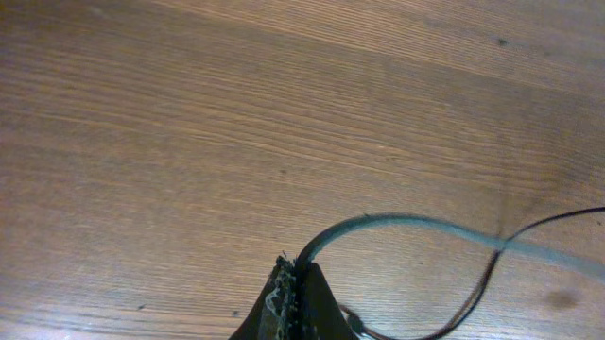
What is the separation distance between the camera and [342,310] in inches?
10.45

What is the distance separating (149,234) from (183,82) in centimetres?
12.6

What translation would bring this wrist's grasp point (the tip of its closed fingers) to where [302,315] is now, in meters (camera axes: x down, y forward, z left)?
(0.000, -0.025, -0.001)

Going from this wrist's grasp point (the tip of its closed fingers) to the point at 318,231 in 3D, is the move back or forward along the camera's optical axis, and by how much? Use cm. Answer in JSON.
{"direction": "forward", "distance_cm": 16.8}

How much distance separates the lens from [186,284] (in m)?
0.249

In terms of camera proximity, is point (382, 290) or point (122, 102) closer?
point (122, 102)

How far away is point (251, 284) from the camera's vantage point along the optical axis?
0.838 feet

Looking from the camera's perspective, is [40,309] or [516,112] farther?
[516,112]

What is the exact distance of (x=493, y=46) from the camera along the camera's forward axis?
0.288 metres

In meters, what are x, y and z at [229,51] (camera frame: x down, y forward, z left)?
(-0.100, 0.256, 0.062)

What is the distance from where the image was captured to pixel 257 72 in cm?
25.9

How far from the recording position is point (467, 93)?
0.283 m

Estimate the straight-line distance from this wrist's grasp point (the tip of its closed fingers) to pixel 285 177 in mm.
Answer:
168

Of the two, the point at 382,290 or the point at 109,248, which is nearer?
the point at 109,248

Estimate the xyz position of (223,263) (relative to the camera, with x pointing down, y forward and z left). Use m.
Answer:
(0.077, 0.253, 0.066)

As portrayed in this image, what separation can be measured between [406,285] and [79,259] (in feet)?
0.893

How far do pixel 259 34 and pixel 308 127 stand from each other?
0.291ft

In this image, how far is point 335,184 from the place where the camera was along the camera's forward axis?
26.6 cm

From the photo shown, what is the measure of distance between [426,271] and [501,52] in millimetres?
218

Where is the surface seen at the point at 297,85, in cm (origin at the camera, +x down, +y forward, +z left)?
(-7.3, 26.3, 0.5)

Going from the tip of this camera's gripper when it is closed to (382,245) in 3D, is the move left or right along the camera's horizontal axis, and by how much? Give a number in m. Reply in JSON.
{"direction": "right", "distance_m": 0.071}

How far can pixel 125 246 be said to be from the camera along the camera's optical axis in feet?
0.797

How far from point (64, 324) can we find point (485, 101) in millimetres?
405

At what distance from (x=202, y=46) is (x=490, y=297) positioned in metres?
0.341

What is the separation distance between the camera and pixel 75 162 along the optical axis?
9.40 inches
